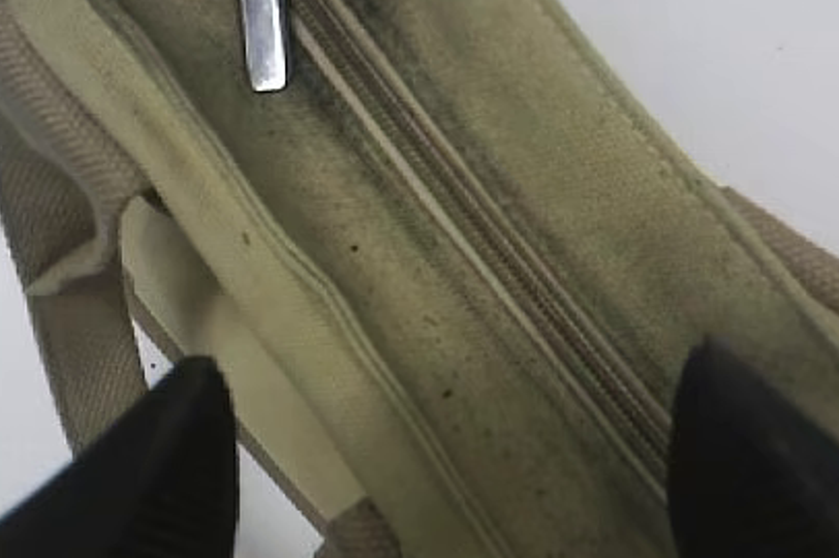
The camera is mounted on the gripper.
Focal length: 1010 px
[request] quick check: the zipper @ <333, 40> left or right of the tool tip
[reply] left
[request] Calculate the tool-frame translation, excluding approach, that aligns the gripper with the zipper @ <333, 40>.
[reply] 2.0cm left, then 3.1cm up
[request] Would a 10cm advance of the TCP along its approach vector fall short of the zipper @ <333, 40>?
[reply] No
